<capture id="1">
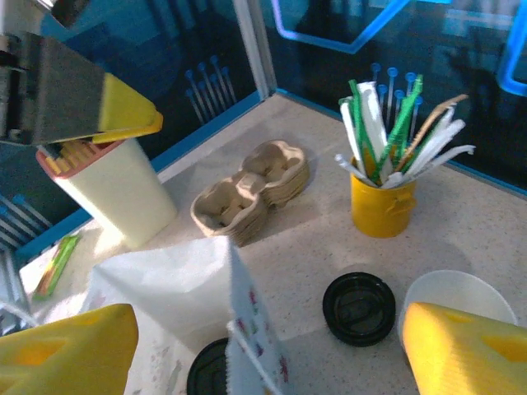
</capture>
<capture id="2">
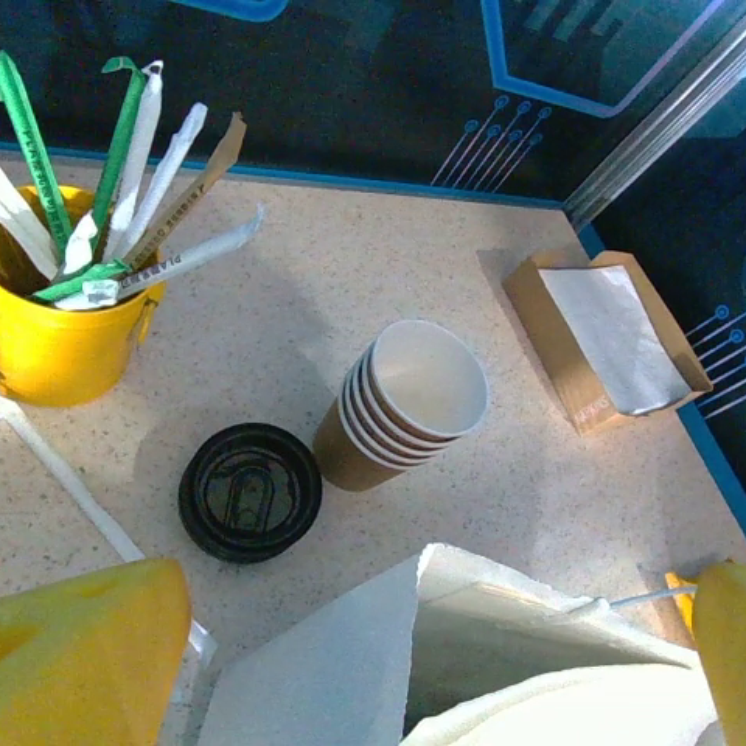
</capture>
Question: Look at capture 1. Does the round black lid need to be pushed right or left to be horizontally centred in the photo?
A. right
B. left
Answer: B

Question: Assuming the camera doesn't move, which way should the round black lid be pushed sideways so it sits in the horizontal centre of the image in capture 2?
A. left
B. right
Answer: B

